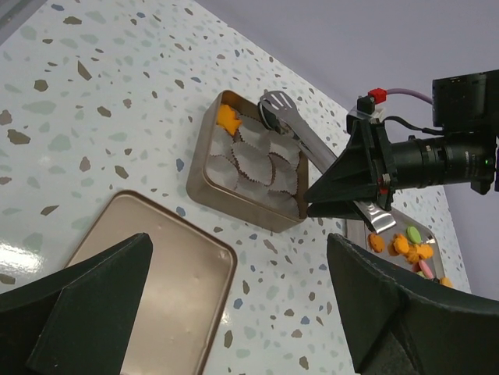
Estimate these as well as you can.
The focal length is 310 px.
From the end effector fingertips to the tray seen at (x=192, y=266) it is 26.4 centimeters.
